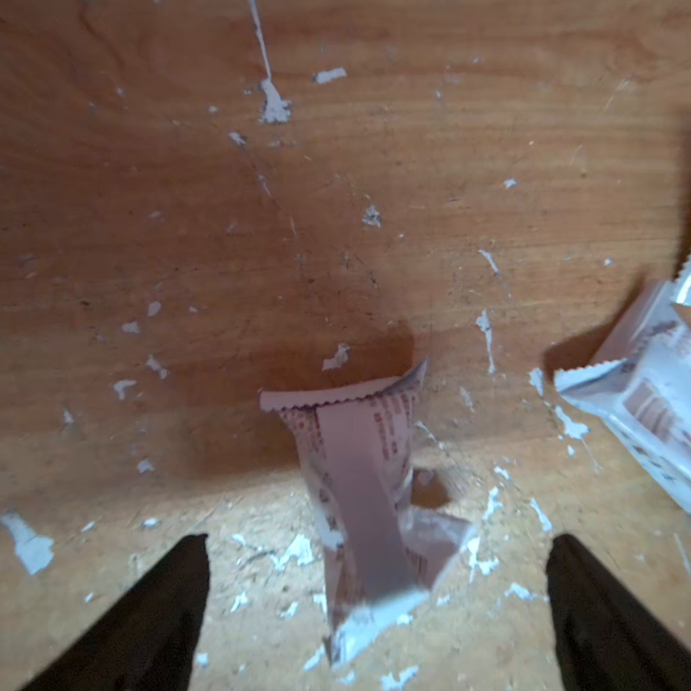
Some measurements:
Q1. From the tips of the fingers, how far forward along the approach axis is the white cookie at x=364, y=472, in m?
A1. ~0.019 meters.

